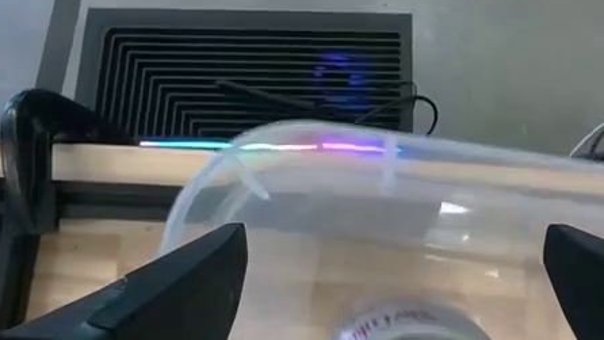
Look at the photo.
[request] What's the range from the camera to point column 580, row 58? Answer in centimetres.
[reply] 101.2 centimetres.
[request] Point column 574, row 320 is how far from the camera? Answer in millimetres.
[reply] 88 millimetres.
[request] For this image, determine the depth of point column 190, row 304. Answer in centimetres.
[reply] 8.1 centimetres.
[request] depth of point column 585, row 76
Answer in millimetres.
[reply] 1003 millimetres.
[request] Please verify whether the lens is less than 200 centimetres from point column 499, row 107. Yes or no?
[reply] Yes.
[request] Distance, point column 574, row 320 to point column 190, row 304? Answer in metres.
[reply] 0.079 metres.
